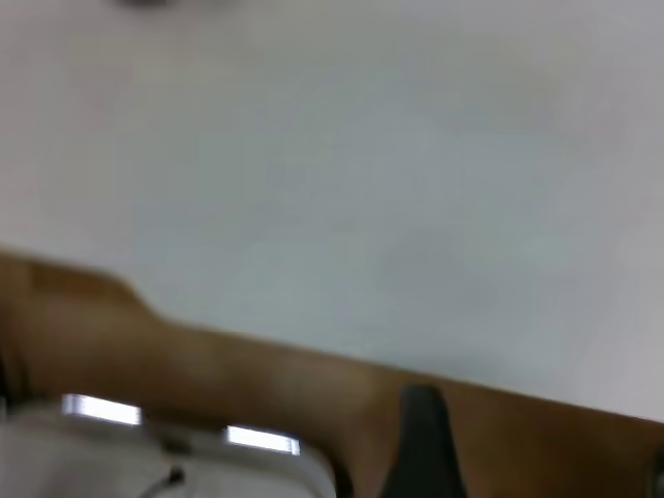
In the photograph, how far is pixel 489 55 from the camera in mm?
491

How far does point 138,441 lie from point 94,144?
22.8 cm

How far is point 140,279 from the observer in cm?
47.5

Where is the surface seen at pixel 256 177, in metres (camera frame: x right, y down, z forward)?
(-0.053, -0.059, 0.483)

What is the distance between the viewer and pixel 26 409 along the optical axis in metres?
0.476

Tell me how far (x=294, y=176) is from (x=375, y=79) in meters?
0.099

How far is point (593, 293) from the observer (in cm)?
46.6

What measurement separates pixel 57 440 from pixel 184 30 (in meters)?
0.327

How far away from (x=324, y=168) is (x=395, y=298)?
11.3 cm

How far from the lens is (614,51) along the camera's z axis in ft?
1.605

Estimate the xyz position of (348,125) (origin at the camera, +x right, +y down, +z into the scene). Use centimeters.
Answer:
(1.7, -10.0, 48.6)

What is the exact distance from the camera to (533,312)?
466 mm

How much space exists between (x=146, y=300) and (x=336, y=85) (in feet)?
0.719

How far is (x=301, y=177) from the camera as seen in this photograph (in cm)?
48.2

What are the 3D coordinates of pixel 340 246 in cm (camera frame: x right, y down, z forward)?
(1.1, -0.6, 47.4)

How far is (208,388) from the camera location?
18.64 inches

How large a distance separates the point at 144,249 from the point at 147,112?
10.7 centimetres

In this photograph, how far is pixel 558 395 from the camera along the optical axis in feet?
1.510
